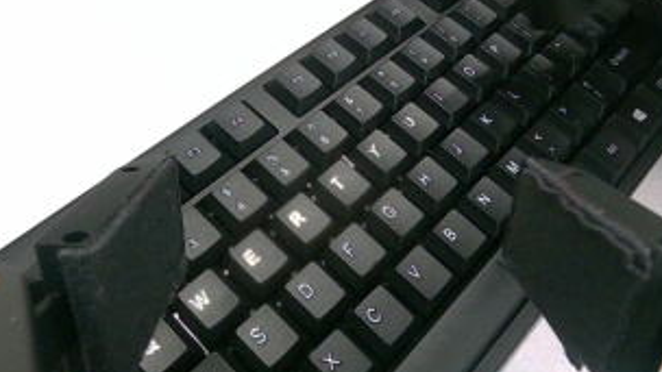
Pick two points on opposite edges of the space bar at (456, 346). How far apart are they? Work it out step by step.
True span ≈ 1.5 cm
Edges: (433, 328), (476, 362)
Span in pixels = √((476 - 433)² + (362 - 328)²) = 55 px
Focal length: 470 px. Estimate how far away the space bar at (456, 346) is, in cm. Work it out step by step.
Distance from the camera = focal length · true span / span in pixels = 470 · 1.5 / 55 = 12.8 cm
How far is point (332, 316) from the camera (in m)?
0.136
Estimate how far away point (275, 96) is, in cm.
17.2
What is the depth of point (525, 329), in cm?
14.6
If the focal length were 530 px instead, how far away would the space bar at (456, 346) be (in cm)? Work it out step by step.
Distance from the camera = focal length · true span / span in pixels = 530 · 1.5 / 55 = 14.5 cm
